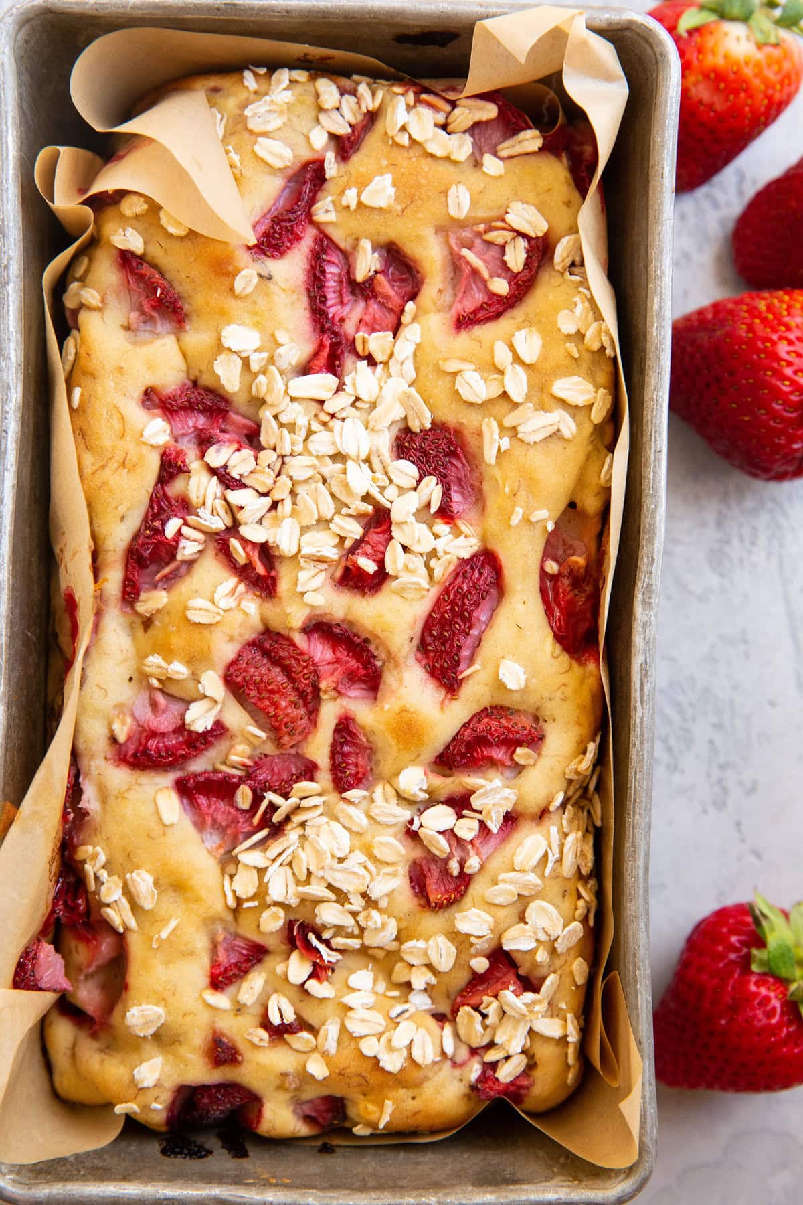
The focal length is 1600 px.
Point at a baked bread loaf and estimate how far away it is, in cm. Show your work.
Pixel: (336, 626)
Opposite edges: (307, 1132), (372, 84)
Apparent size = sqrt((372 - 307)^2 + (1132 - 84)^2) = 1050 px
Real size: about 20.5 cm
Depth = focal length * real size / apparent size = 1600 * 20.5 / 1050 = 31.2 cm
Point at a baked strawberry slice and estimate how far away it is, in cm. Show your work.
Pixel: (153, 536)
Opposite edges: (132, 606), (177, 448)
Apparent size = sqrt((177 - 132)^2 + (606 - 448)^2) = 164 px
Real size: about 3.2 cm
Depth = focal length * real size / apparent size = 1600 * 3.2 / 164 = 31.2 cm
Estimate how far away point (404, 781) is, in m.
0.311
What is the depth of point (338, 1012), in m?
0.314
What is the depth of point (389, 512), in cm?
31.3
